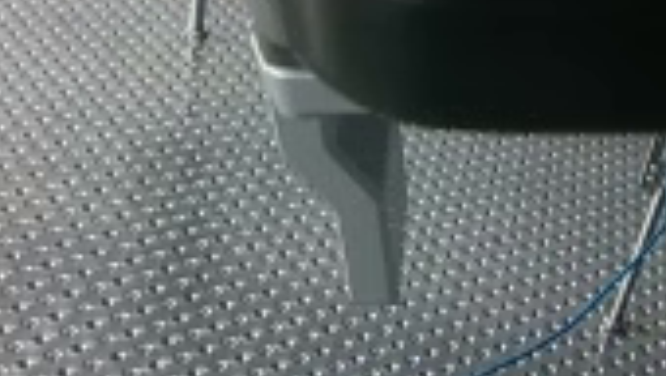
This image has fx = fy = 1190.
I want to know how far the surface at column 213, row 240 is from the camera. Roughly is fine. Reply in plain English.

Estimated at 742 millimetres.

Which of the surface at column 193, row 370 or the surface at column 593, row 217 is the shorter distance from the camera? Reply in plain English.

The nearer one is the surface at column 193, row 370.

How much greater is the camera distance to the surface at column 80, row 92 than to the surface at column 72, row 374? Roughly is fine. Reply in plain English.

231 millimetres more distance.

Is it the case that the surface at column 107, row 330 lies farther from the camera than the surface at column 233, row 115? Answer yes or no.

No

